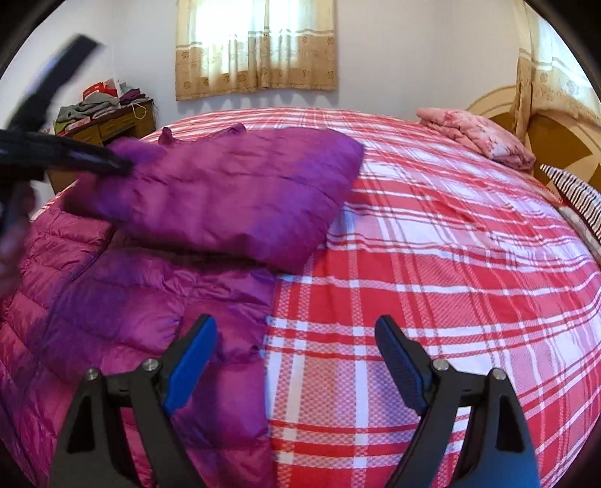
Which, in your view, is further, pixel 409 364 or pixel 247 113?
pixel 247 113

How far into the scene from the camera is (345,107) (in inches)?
65.61

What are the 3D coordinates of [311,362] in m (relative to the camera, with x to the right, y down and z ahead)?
(0.011, 0.056, 0.117)

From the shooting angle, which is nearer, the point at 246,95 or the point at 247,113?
the point at 247,113

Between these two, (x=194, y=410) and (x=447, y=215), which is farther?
(x=447, y=215)

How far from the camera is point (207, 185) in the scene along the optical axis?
0.514 feet

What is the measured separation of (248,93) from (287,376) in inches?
87.38

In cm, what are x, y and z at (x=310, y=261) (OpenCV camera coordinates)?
(1.5, 0.3, 17.5)

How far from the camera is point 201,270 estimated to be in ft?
0.496

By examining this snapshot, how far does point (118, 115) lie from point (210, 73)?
89.2 cm

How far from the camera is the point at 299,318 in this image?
0.452ft

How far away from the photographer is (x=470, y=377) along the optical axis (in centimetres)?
5.7

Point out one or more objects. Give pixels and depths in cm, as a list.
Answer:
- red plaid bed (432, 263): 17.6 cm

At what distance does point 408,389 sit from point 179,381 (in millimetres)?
82

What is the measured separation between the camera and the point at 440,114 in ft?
2.688

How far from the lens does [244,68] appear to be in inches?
57.70

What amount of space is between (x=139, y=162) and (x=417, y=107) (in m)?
2.224

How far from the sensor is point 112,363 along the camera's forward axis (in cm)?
9.9
